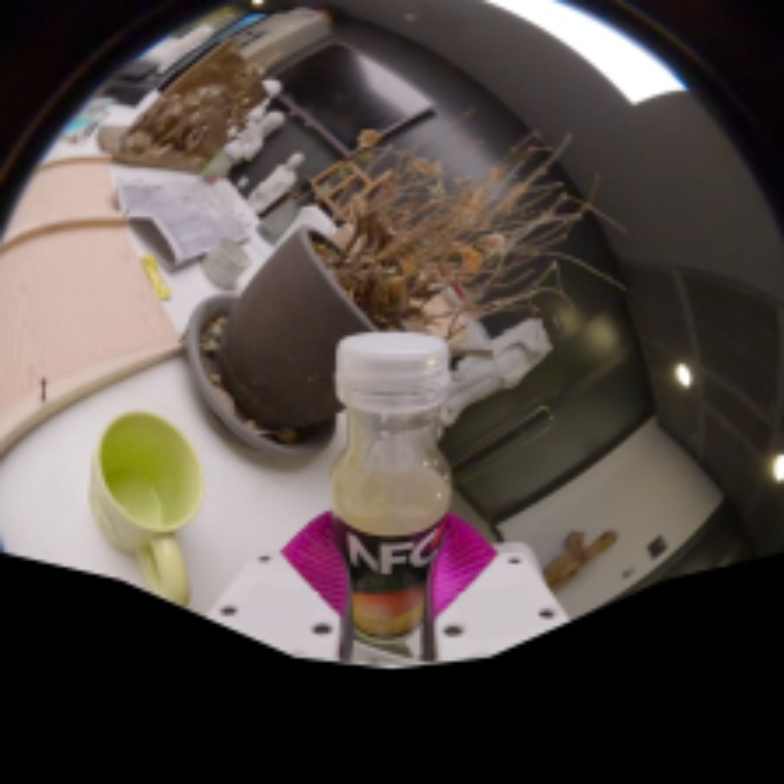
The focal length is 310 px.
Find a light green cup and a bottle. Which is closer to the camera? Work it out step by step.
Light green cup: pixel (145, 477), depth ≈ 16.9 cm
Bottle: pixel (390, 481), depth ≈ 9.2 cm
Comparison: 9.2 < 16.9
Closer to the camera: bottle
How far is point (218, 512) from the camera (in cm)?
24.4
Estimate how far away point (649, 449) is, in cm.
265.3
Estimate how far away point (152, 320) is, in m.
0.28
